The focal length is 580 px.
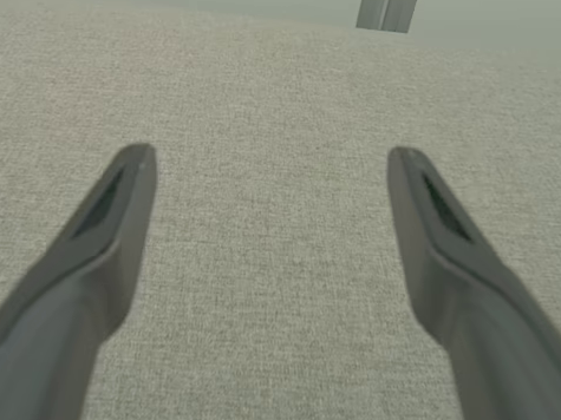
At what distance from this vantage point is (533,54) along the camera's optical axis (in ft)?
1.573

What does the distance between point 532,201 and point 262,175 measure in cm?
14.0

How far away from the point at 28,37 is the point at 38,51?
0.029m

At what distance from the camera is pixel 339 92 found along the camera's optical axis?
1.201 ft

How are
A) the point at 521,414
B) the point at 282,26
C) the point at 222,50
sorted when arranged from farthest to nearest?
1. the point at 282,26
2. the point at 222,50
3. the point at 521,414

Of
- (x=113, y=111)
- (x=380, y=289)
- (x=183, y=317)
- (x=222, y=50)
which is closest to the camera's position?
(x=183, y=317)

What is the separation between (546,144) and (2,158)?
306 mm

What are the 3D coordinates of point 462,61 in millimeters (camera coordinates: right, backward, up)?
(140, -439, 115)

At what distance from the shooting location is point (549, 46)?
2.687 ft

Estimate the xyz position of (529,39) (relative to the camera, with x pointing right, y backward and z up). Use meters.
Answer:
(0.355, -0.808, 0.243)

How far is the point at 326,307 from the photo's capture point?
0.239 m

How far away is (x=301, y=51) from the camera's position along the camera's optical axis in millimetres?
415

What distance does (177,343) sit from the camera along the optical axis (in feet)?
0.717

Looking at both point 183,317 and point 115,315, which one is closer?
point 115,315

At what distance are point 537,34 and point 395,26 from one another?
0.204 metres

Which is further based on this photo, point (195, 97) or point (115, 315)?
point (195, 97)

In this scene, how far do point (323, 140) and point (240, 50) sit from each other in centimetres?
12.2

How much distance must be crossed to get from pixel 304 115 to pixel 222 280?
0.135m

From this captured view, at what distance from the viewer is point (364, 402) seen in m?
0.214

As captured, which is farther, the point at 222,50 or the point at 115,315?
the point at 222,50

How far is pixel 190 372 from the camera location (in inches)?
8.34

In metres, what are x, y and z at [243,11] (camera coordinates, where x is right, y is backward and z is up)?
(-0.050, -0.764, 0.274)

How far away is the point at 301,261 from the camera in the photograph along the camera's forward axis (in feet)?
0.832
